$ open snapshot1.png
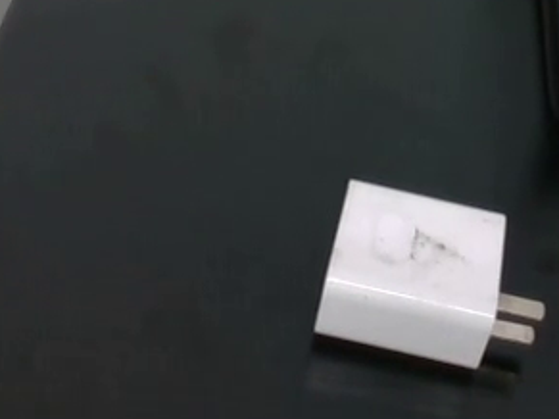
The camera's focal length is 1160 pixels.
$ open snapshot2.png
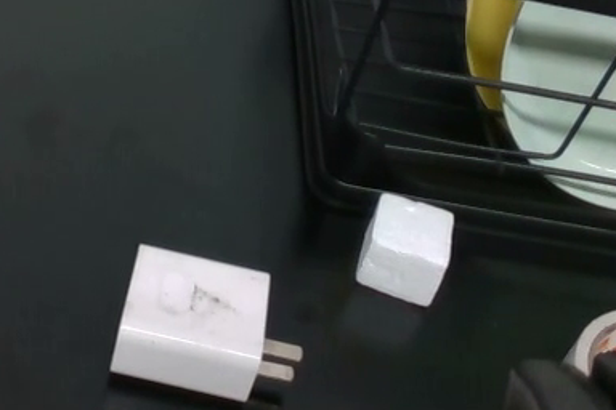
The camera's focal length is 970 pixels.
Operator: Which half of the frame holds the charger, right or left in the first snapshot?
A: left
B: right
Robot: B
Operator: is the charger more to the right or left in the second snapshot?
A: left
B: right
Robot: A
